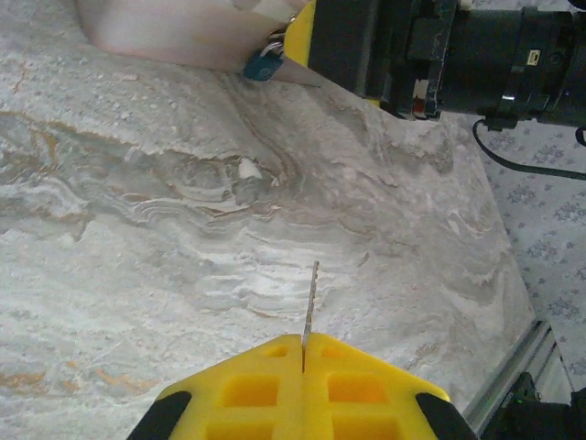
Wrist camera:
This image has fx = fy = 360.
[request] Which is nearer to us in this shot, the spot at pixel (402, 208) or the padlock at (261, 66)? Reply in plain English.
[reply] Comparing the spot at pixel (402, 208) and the padlock at (261, 66), the smaller distance from the camera belongs to the padlock at (261, 66).
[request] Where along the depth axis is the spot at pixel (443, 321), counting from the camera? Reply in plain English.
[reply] The z-distance from the camera to the spot at pixel (443, 321) is 430 mm.
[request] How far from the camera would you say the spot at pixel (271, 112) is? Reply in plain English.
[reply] The distance between the camera and the spot at pixel (271, 112) comes out to 327 mm.
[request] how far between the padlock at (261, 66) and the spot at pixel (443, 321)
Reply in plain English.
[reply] As the crow flies, the padlock at (261, 66) to the spot at pixel (443, 321) is 351 mm.
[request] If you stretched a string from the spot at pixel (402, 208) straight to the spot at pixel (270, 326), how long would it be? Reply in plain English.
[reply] The distance separating the spot at pixel (402, 208) and the spot at pixel (270, 326) is roughly 253 mm.
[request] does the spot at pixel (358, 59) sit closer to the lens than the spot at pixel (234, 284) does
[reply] yep
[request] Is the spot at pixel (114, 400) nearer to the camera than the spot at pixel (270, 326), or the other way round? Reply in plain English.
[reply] Depth-wise, of the spot at pixel (270, 326) and the spot at pixel (114, 400), the nearer is the spot at pixel (114, 400).
